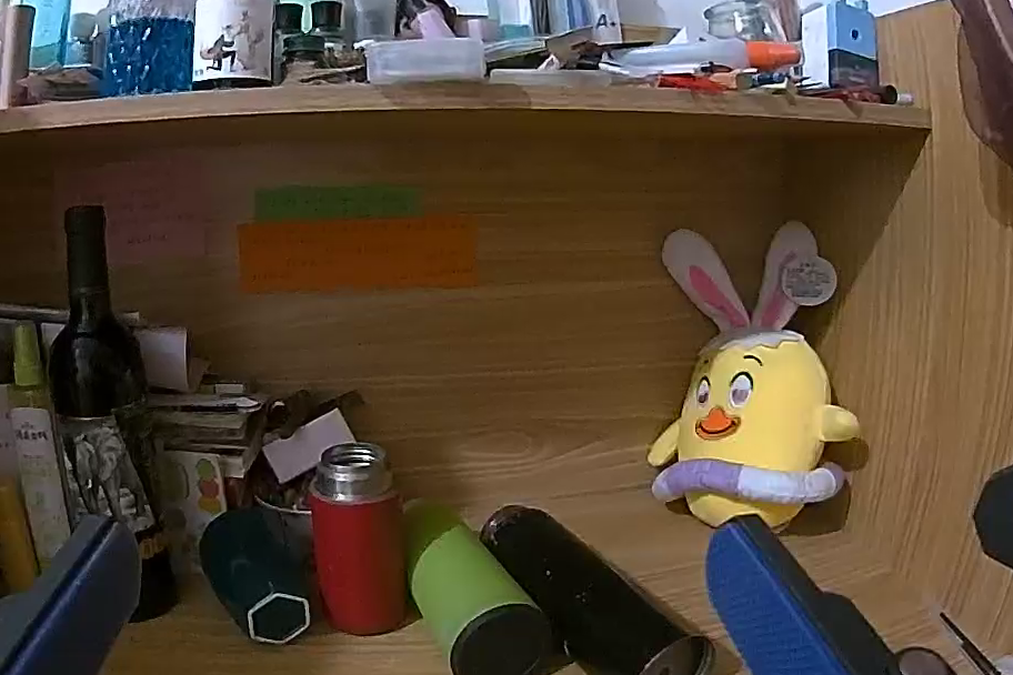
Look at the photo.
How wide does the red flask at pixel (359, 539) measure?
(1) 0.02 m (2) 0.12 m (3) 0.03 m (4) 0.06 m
(4)
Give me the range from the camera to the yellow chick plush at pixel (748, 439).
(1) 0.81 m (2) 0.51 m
(2)
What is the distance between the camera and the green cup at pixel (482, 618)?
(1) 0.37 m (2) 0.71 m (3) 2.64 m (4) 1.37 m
(1)
